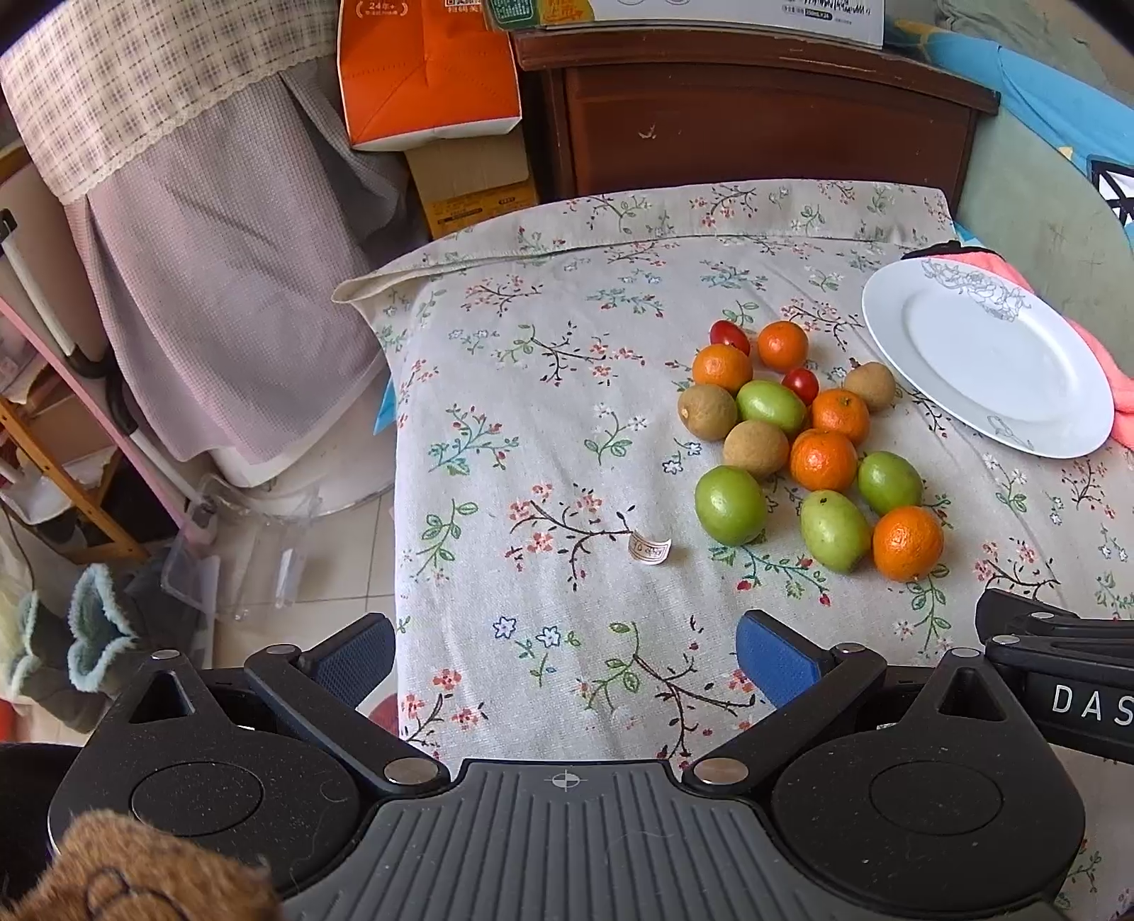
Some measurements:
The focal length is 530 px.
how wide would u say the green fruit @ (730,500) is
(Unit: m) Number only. 0.029
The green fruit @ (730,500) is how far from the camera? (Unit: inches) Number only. 8.0
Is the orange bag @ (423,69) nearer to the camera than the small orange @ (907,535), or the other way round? small orange
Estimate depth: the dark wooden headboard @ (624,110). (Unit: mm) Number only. 346
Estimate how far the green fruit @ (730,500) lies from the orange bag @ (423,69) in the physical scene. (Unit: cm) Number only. 47.1
